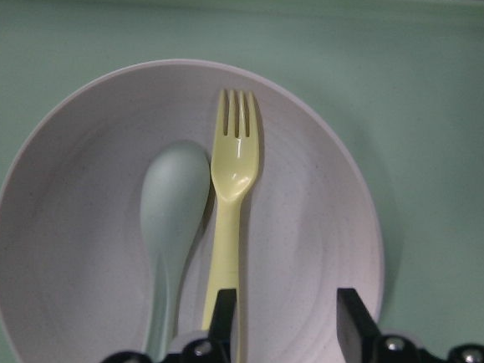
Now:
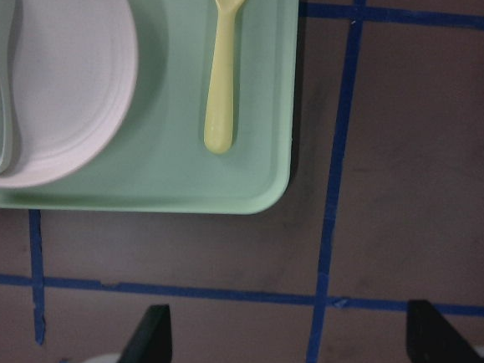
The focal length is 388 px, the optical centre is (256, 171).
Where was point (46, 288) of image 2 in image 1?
out of view
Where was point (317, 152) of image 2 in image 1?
out of view
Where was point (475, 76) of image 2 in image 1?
out of view
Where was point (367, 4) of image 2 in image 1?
out of view
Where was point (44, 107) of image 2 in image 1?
hidden
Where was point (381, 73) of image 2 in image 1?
out of view
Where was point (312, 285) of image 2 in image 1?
out of view
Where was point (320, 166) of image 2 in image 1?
out of view
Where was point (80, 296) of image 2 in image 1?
out of view
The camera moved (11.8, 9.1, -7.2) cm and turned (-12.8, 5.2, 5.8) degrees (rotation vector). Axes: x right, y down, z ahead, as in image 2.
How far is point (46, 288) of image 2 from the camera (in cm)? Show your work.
Same point in image 1: out of view, so can't triangulate
Depth ≈ 33.1 cm
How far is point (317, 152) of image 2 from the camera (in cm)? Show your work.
Same point in image 1: out of view, so can't triangulate
Depth ≈ 30.4 cm
